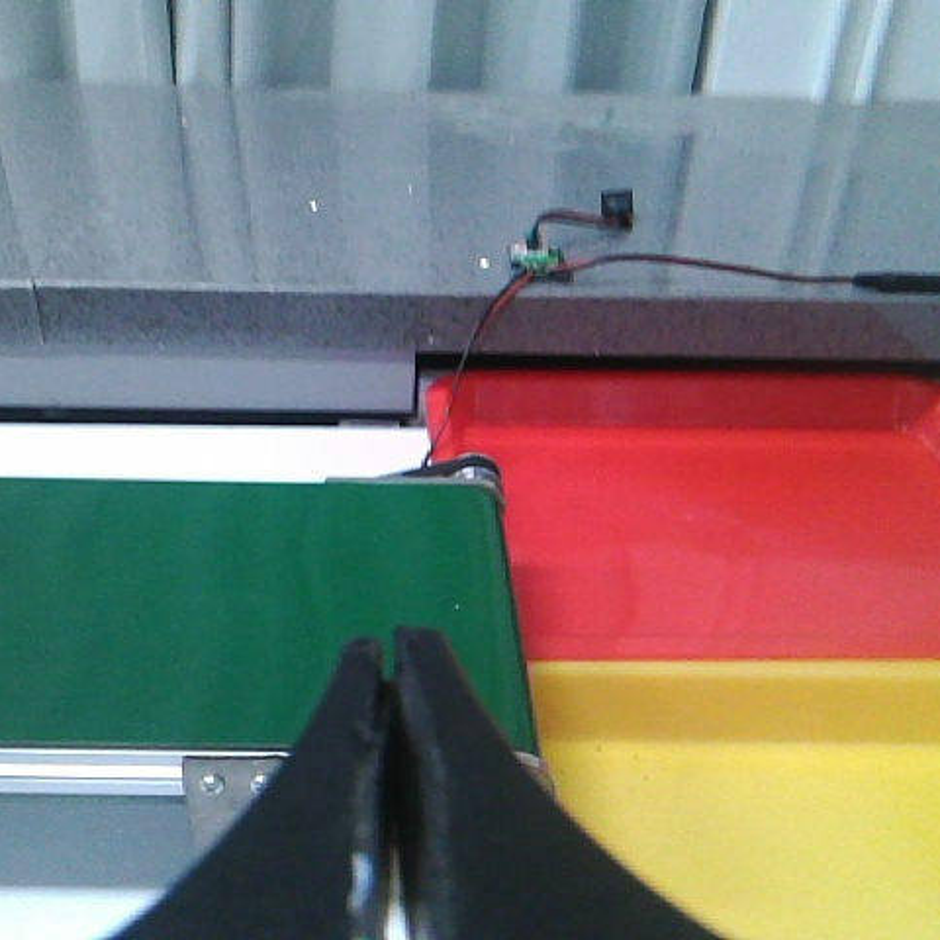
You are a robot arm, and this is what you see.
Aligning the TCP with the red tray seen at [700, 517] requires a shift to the right.
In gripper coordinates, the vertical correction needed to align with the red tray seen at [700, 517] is 15.0 centimeters down.
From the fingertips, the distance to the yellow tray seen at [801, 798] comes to 31.1 centimeters.
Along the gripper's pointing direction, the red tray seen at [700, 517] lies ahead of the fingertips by 38.3 centimeters.
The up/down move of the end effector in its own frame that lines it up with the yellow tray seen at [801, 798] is 18.2 centimeters down.
